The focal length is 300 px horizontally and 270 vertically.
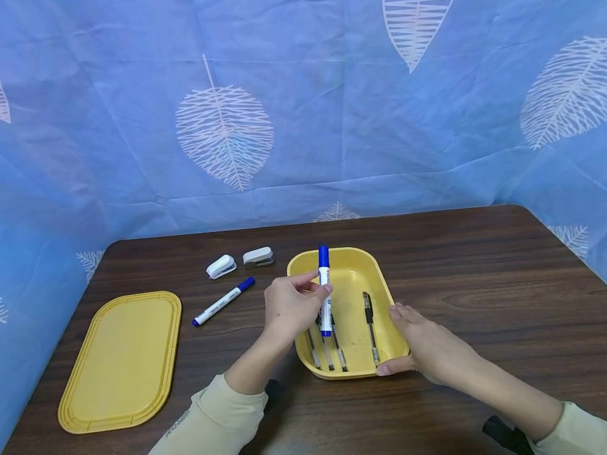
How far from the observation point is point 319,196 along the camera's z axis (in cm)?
65.6

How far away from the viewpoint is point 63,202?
0.53 meters

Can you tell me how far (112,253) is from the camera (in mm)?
688

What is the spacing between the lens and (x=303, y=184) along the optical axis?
628 millimetres

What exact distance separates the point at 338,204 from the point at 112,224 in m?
0.52

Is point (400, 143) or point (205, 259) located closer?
point (400, 143)

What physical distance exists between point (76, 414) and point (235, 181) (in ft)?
1.60

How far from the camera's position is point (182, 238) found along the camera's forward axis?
0.72m

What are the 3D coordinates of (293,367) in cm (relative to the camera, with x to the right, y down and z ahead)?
(-1.7, 25.3, 49.0)

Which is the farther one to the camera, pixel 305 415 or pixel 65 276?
pixel 65 276

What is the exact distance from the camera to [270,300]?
1.255 feet

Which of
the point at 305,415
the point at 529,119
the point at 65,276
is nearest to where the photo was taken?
the point at 305,415

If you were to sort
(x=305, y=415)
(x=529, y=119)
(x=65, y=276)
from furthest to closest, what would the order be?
1. (x=529, y=119)
2. (x=65, y=276)
3. (x=305, y=415)

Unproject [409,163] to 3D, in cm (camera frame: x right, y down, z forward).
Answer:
(20.3, -13.5, 59.6)

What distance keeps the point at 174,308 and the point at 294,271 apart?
0.24 m

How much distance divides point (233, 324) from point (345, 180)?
0.38 meters

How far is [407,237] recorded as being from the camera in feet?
2.22

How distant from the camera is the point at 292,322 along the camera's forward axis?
35.6 centimetres

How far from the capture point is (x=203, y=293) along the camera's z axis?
1.909ft

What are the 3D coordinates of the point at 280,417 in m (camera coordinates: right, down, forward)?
(-0.034, 0.302, 0.430)

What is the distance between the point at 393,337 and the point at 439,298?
0.426 ft

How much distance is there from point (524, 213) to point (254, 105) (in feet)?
2.14

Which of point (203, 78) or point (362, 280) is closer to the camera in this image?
point (203, 78)
